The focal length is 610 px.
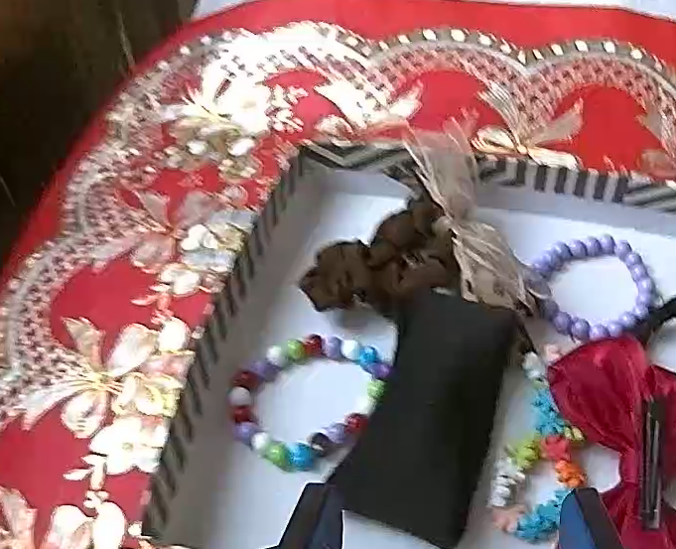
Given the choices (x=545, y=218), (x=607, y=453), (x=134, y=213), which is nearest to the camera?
(x=607, y=453)

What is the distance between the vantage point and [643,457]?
0.687ft

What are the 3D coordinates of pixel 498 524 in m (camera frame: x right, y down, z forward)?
(0.063, 0.100, 0.224)

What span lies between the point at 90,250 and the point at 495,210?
24.5 cm

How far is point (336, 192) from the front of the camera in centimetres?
35.5

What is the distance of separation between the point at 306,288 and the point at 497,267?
0.295 ft

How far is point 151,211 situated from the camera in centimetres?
37.8

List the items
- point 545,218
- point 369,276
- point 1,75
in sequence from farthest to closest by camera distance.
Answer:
point 1,75 → point 545,218 → point 369,276

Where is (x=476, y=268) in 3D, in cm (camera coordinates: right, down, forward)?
(6.3, -0.3, 27.6)

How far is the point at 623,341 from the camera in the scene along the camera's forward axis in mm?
241

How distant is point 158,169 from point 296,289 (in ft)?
0.522

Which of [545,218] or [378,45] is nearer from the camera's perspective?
[545,218]

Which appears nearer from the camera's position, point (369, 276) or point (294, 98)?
point (369, 276)

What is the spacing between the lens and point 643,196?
0.986 ft

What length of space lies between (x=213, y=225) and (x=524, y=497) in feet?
0.762

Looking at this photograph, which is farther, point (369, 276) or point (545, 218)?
point (545, 218)

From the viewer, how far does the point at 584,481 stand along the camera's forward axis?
224mm

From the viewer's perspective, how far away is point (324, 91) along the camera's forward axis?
1.361 ft

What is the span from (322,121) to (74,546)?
29.9 centimetres

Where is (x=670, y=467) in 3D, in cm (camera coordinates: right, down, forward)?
(13.5, 7.7, 21.5)

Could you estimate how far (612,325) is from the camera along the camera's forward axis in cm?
27.1

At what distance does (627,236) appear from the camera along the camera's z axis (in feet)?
1.028

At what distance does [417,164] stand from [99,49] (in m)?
0.490
